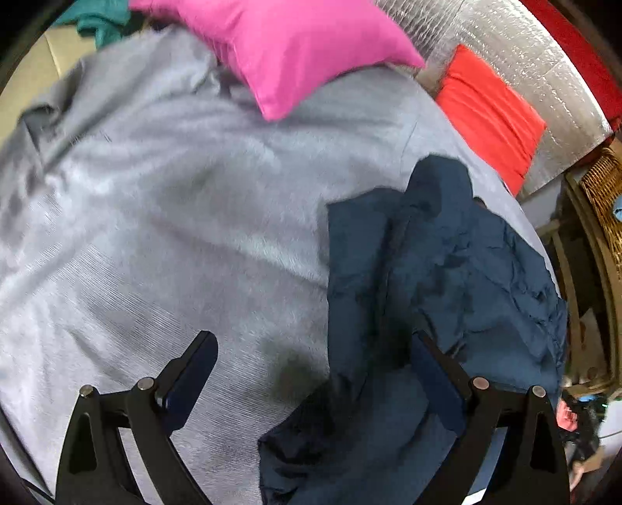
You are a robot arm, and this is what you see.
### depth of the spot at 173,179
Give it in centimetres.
16.3 cm.

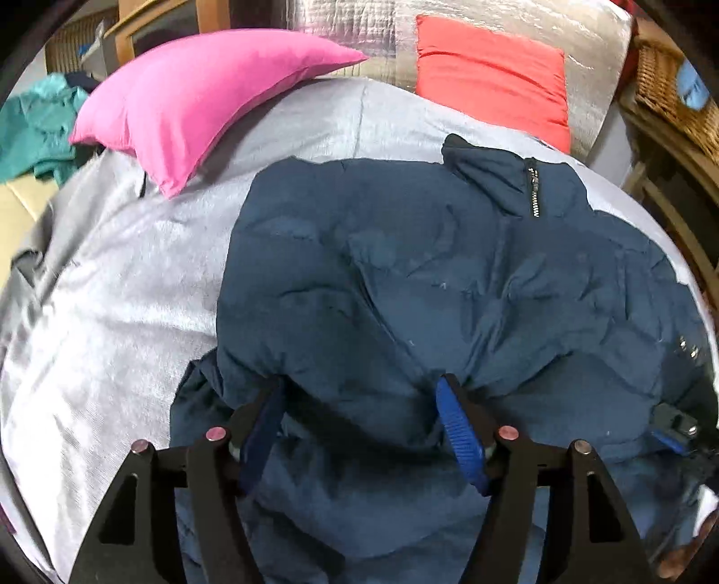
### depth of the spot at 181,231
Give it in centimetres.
21.5 cm.

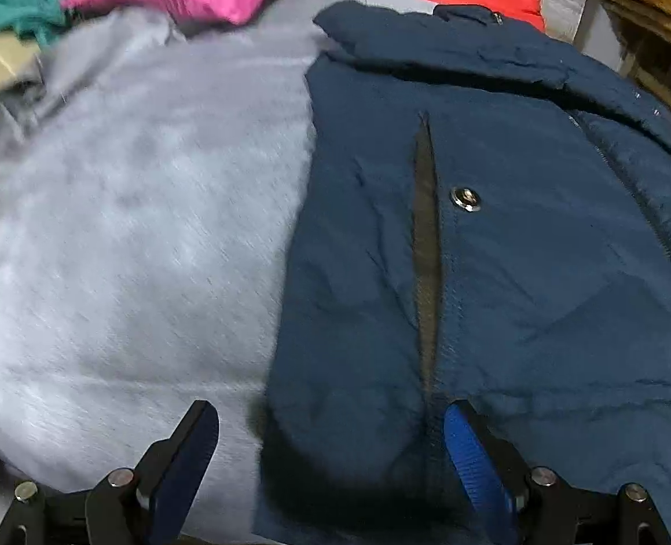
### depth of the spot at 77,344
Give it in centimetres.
13.5 cm.

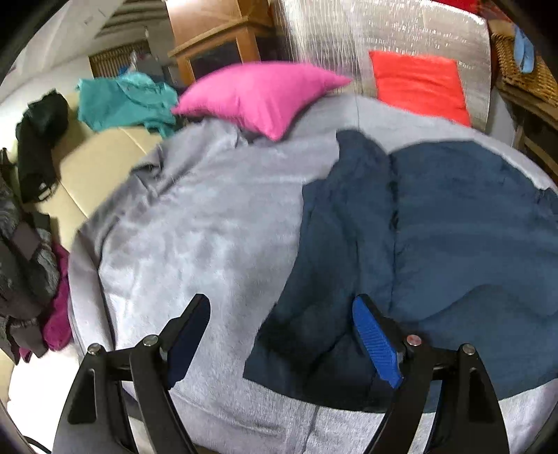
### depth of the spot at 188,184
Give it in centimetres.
40.8 cm.

